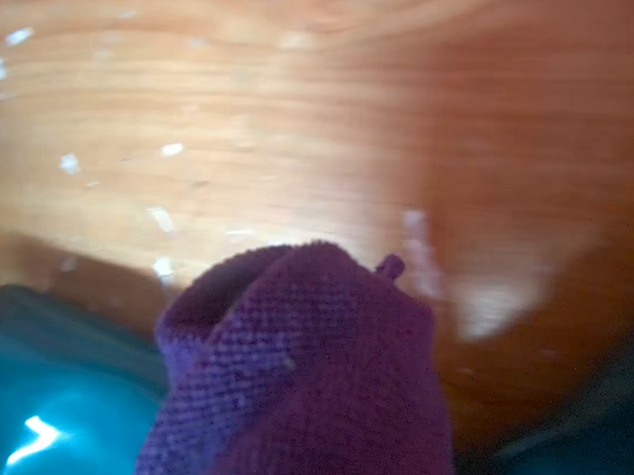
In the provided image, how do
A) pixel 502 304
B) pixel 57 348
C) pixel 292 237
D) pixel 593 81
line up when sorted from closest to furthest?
pixel 593 81
pixel 502 304
pixel 292 237
pixel 57 348

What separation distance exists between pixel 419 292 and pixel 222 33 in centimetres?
9.7

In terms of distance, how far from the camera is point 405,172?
0.380ft

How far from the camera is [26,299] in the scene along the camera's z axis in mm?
186

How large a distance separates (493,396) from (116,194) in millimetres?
156

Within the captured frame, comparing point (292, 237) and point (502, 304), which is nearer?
point (502, 304)

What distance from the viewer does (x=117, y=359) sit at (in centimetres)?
17.0

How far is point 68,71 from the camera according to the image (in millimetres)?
155

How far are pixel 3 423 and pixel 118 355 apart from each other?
2.01 inches

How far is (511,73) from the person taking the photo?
0.321ft

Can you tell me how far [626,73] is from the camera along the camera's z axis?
0.289ft

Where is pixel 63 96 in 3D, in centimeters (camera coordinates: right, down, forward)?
(-9.4, -4.9, 16.0)

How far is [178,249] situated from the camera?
16.1cm

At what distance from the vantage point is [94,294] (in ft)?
0.63

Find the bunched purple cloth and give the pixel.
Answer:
(304, 391)

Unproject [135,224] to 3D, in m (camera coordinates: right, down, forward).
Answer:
(-0.071, -0.005, 0.166)

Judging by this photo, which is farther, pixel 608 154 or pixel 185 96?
pixel 185 96

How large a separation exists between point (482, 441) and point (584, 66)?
0.11 meters
